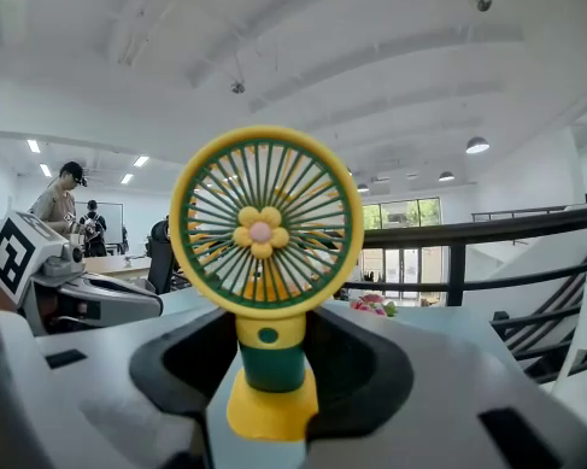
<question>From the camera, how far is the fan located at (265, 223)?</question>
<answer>0.3 feet</answer>
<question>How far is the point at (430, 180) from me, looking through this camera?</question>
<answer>15.9 feet</answer>
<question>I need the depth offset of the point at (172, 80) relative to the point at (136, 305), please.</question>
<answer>5.5 feet</answer>
